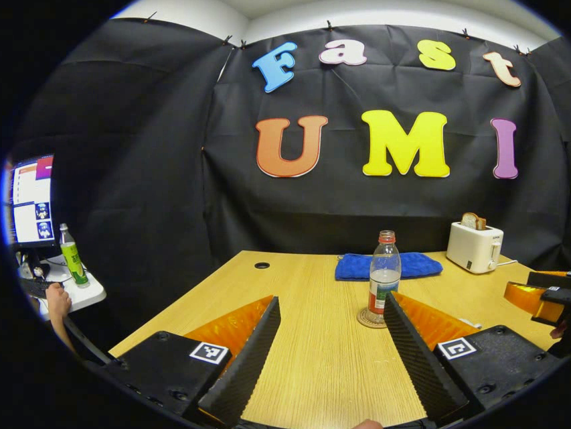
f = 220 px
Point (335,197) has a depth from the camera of 74.2 centimetres.
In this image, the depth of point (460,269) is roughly 48.9 centimetres.
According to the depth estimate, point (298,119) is 77.6 centimetres from the camera.
